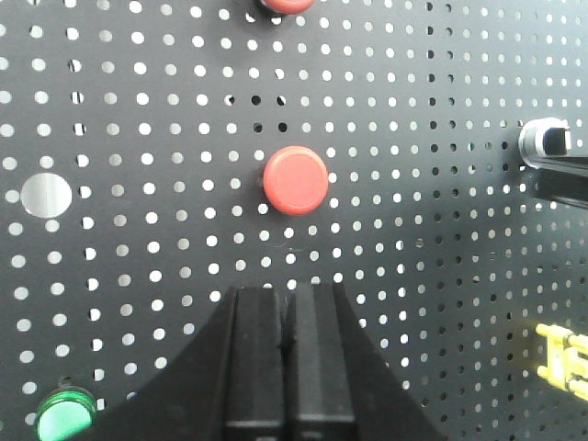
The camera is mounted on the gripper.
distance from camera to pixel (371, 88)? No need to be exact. The camera sees pixel (371, 88) at a depth of 11 inches.
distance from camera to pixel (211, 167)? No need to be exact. The camera sees pixel (211, 167) at a depth of 10 inches.
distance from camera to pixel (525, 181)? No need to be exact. The camera sees pixel (525, 181) at a depth of 14 inches.
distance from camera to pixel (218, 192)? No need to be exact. The camera sees pixel (218, 192) at a depth of 10 inches.
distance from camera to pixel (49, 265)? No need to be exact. The camera sees pixel (49, 265) at a depth of 9 inches.
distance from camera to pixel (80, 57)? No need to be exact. The camera sees pixel (80, 57) at a depth of 9 inches.
